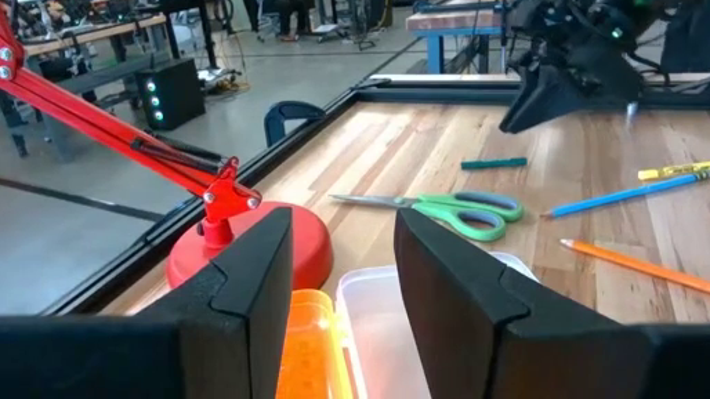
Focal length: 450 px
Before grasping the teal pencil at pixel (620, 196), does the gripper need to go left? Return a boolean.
false
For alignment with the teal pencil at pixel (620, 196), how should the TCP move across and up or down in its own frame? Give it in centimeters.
right: 29.4 / down: 13.1
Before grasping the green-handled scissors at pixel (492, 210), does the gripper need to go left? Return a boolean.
false
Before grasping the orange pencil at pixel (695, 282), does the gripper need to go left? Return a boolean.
false
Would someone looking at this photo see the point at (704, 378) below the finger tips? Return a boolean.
true
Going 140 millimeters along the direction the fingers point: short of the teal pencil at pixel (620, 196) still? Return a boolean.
true
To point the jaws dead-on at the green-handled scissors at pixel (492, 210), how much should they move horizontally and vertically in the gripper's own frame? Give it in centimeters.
right: 16.5 / down: 14.2
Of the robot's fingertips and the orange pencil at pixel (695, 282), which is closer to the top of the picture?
the robot's fingertips
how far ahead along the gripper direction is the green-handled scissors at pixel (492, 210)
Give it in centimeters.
29.0
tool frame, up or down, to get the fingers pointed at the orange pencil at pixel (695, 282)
down
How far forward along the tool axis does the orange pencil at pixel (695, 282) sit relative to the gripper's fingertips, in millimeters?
176
